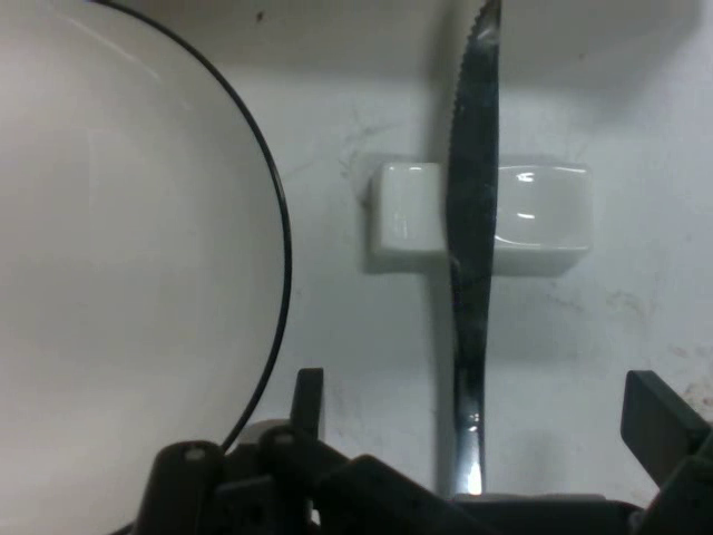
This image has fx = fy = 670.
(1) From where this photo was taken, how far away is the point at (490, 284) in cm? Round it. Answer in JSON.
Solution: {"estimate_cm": 22}
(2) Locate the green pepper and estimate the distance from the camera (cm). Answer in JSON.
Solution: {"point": null, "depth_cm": null}
